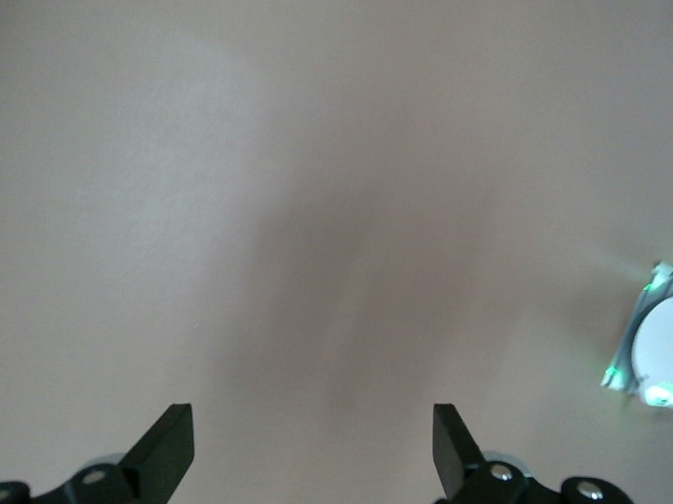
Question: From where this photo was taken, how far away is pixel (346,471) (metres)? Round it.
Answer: Approx. 0.49 metres.

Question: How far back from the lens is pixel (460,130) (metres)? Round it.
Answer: Approx. 0.47 metres.

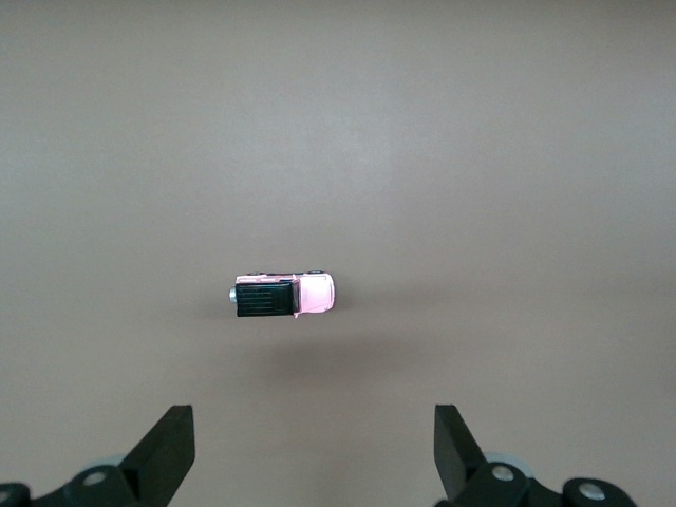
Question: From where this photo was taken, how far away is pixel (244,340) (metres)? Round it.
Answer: Approx. 0.56 metres.

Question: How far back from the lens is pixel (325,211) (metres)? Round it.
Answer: Approx. 0.54 metres.

